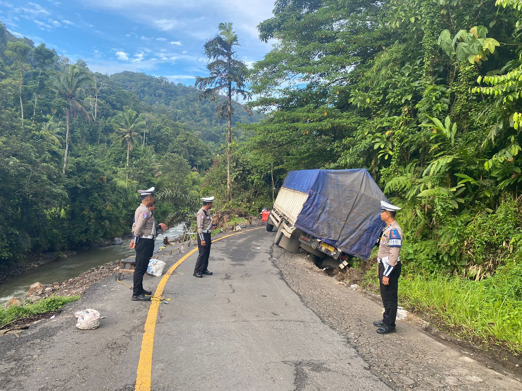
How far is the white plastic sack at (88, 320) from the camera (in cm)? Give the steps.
Edge pixels: (75, 316), (99, 316)
Real size ≈ 31.5 cm
Size in pixels = 99 - 75 = 24 px
Focal length ≈ 320 px
Distance = focal length · real size / size in pixels = 320 · 31.5 / 24 = 420.0 cm
